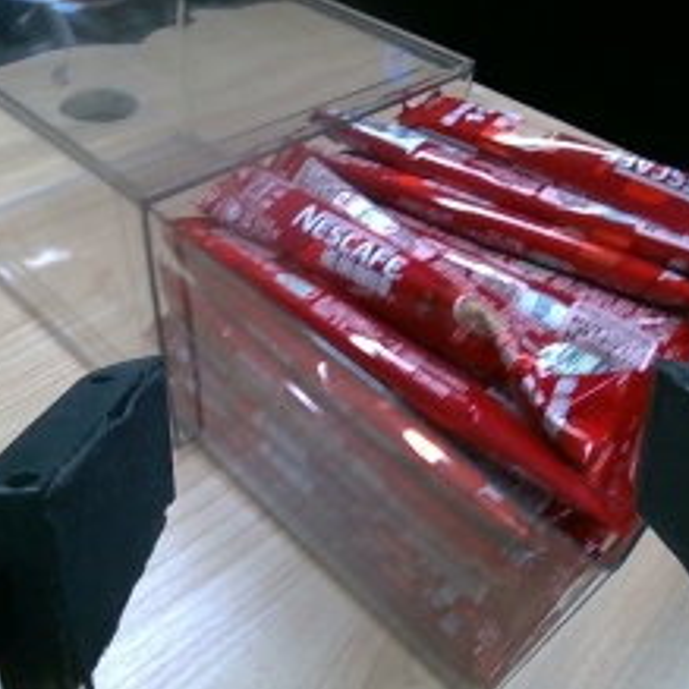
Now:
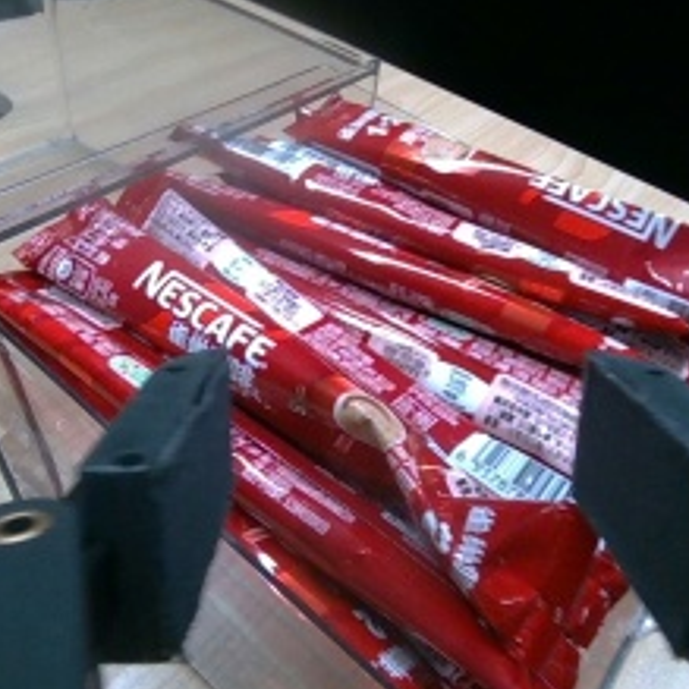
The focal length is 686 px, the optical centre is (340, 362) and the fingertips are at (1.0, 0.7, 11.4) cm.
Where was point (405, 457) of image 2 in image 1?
[509, 339]
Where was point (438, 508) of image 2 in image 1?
[535, 376]
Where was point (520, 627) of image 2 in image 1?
[596, 460]
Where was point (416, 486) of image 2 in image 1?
[518, 359]
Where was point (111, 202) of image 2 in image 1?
[264, 166]
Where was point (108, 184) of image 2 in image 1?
[263, 151]
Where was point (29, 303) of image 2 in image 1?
[210, 236]
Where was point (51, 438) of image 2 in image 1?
[209, 350]
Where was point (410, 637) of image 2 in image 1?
[510, 471]
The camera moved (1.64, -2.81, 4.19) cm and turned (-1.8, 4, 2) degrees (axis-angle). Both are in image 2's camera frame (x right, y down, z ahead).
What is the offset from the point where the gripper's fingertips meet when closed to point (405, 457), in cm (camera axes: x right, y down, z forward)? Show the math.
Same point in image 1: (509, 339)
Lens distortion: small
Without the rotation = (509, 339) rotated by (1.8, -4, -2) degrees = (458, 313)
Disparity in y = 313 − 457 = -144 px
Pixels from centre = 313 − 362 = -49 px
Depth = (focal length × move down − pixels from centre × move ahead) / disparity = (686 × (-2.81) − (-49) × 4.19) / (-144) = (-1927.66 − (-205.31)) / (-144) = -1722.35 / (-144) = 12.0 cm
Right of the camera = (x − centre x) × depth / focal length = (405 − 340) × 12.0 / 686 = 1.1 cm
Down from the camera = (y − centre y) × depth / focal length = (457 − 362) × 12.0 / 686 = 1.7 cm
Offset = (right, down, depth) − fingertips = (1.1, 1.7, 12.0) − (1.0, 0.7, 11.4) = (0.1, 1.0, 0.6) cm
Would closing now pinch that exact spot? maybe
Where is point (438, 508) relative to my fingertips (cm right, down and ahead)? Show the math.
Same point in image 1: (535, 376)
Lens distortion: small
Without the rotation = (535, 376) rotated by (1.8, -4, -2) degrees = (484, 349)
Disparity in y = 349 − 508 = -159 px
Pixels from centre = 349 − 362 = -13 px
Depth = (focal length × move down − pixels from centre × move ahead) / disparity = (686 × (-2.81) − (-13) × 4.19) / (-159) = (-1927.66 − (-54.47)) / (-159) = -1873.19 / (-159) = 11.8 cm
Right of the camera = (x − centre x) × depth / focal length = (438 − 340) × 11.8 / 686 = 1.7 cm
Down from the camera = (y − centre y) × depth / focal length = (508 − 362) × 11.8 / 686 = 2.5 cm
Offset = (right, down, depth) − fingertips = (1.7, 2.5, 11.8) − (1.0, 0.7, 11.4) = (0.7, 1.8, 0.4) cm
Would closing now pinch that exact spot? no
